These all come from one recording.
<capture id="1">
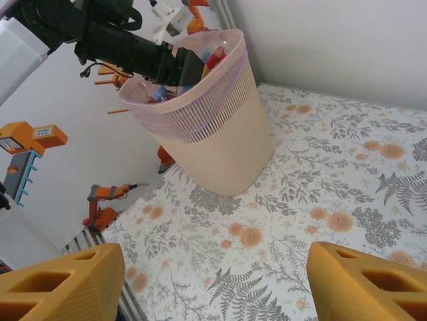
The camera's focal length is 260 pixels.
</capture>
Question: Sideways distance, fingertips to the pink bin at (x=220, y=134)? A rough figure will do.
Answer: Right by 1 cm

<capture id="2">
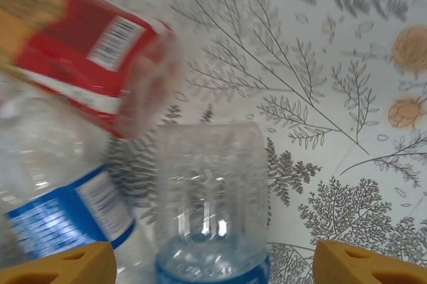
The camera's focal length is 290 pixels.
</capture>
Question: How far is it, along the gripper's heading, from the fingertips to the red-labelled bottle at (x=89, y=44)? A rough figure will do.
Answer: 6 cm

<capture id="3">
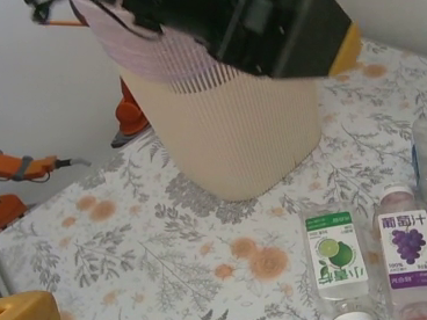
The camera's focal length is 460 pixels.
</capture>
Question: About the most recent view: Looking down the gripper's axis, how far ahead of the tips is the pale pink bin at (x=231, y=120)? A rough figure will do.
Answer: 42 cm

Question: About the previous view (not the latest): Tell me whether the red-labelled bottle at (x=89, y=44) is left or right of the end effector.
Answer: Left

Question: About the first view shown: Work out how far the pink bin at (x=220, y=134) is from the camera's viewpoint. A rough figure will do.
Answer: 49 cm

